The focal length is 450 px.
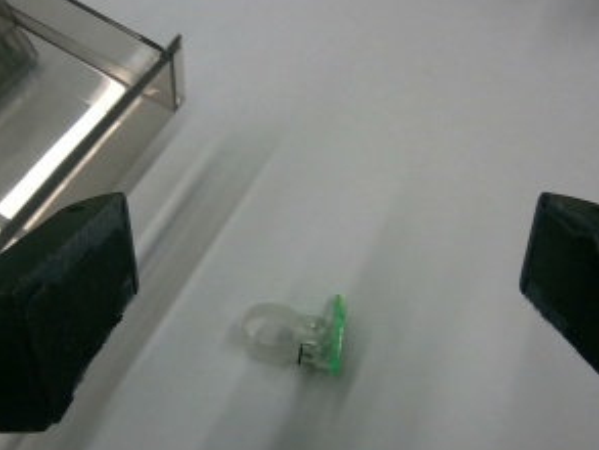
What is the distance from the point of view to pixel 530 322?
0.158 m

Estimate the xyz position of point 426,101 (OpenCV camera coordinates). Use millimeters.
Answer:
(57, -56, 200)

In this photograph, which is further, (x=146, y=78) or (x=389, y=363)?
(x=389, y=363)

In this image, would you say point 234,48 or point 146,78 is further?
point 234,48

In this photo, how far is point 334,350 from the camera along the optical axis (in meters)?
0.131

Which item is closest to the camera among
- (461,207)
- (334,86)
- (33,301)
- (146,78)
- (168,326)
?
(33,301)

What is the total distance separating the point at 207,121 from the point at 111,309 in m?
0.119

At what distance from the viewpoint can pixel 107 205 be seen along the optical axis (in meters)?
0.084

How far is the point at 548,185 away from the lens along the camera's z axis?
0.606ft

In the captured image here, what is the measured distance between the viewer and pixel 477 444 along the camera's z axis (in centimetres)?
13.8

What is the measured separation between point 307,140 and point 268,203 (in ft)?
0.113

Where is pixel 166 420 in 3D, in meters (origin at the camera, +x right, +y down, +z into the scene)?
(-0.041, 0.060, 0.134)

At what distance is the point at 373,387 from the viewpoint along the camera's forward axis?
14.3 centimetres

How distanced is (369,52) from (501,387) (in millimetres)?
155

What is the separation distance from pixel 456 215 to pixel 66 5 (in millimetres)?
154

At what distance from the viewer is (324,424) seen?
0.450ft

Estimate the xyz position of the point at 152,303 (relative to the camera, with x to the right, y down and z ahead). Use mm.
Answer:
(-50, 27, 150)

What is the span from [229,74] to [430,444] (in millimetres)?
165

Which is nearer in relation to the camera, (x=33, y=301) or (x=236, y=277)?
(x=33, y=301)

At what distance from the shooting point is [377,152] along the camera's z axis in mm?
185

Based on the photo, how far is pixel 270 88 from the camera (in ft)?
0.644

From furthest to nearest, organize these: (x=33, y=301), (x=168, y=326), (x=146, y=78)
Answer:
(x=168, y=326) > (x=146, y=78) > (x=33, y=301)
